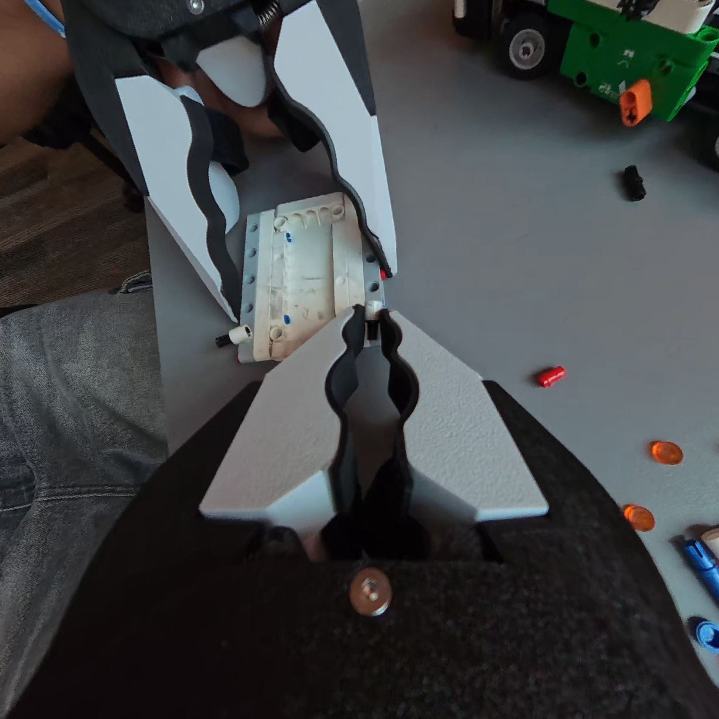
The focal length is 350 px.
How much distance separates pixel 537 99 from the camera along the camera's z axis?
0.18 metres

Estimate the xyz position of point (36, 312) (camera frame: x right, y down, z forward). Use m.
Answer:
(-0.334, -0.051, 0.382)

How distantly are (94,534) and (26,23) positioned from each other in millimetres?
377

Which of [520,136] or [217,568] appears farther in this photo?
[520,136]

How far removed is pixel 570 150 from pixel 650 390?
0.12 m

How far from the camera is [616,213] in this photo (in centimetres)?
15.0

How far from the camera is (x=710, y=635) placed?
0.10m

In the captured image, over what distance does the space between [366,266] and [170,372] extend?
114 mm

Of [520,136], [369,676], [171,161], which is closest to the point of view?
[369,676]

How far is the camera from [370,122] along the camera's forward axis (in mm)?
136

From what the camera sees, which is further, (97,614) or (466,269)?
(466,269)

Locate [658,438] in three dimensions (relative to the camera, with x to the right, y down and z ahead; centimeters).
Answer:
(10.9, 2.8, 12.2)

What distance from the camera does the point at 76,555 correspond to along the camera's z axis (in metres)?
0.32

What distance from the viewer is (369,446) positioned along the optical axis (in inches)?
5.87

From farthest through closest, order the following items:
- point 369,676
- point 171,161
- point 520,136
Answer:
point 520,136 > point 171,161 > point 369,676

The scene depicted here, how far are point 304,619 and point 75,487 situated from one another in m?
0.39

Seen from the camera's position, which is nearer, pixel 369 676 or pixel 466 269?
pixel 369 676

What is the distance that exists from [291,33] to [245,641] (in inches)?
6.80

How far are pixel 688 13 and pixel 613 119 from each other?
51 millimetres

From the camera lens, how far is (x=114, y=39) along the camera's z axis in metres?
0.13

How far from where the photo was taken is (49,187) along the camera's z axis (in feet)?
4.99

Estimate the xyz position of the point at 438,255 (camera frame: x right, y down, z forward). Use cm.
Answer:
(3.9, -5.1, 16.7)

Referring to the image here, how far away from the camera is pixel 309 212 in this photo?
0.19 m
